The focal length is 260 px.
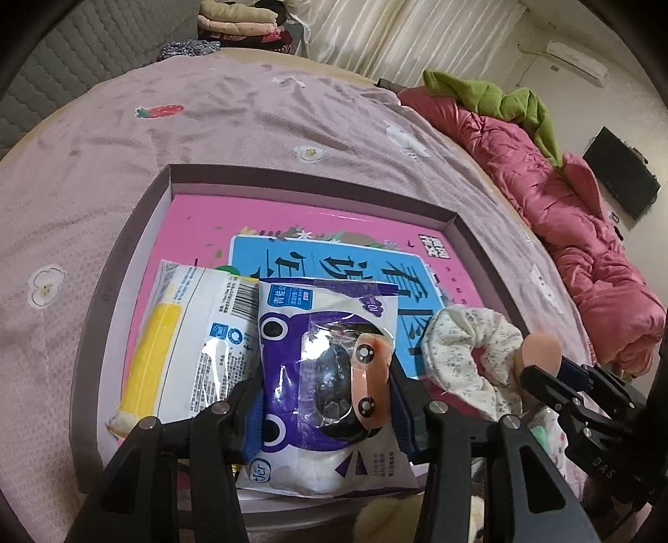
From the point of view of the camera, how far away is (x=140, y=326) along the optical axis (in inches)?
4.36

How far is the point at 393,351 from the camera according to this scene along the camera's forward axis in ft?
0.364

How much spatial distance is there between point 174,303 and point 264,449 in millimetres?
82

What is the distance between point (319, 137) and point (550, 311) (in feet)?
1.427

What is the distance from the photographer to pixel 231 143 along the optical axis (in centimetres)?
24.0

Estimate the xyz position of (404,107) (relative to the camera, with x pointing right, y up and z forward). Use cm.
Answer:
(20.2, 50.9, 55.2)

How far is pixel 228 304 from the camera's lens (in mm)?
122

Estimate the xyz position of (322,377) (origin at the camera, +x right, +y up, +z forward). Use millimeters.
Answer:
(-3, -35, 100)

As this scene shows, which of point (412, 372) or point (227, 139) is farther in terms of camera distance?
point (227, 139)

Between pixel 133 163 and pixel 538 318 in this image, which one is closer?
pixel 133 163

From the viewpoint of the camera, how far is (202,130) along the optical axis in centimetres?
23.7

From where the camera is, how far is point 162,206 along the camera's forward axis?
0.161 m

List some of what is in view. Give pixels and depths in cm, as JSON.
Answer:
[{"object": "purple tissue pack", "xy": [322, 376], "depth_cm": 10.0}]

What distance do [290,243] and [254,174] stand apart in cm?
7.1

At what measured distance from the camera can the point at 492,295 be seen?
218 millimetres

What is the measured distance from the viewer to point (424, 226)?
27.0 cm

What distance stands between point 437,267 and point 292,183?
0.156 m

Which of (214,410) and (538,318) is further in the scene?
(538,318)
